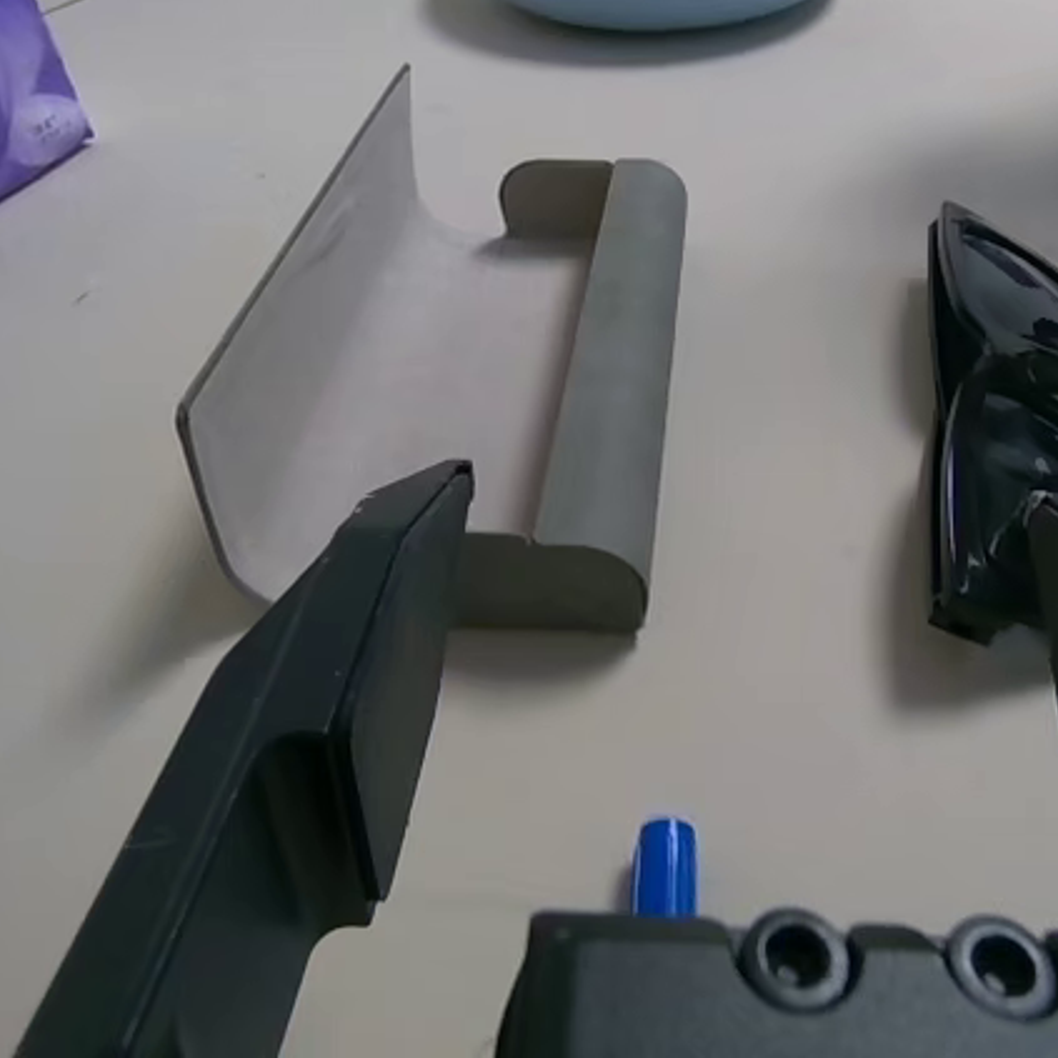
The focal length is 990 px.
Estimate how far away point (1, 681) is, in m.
0.200
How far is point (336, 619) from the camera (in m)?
0.089
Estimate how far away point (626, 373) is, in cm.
22.7
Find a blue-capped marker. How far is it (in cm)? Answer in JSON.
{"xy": [669, 846], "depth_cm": 16.3}
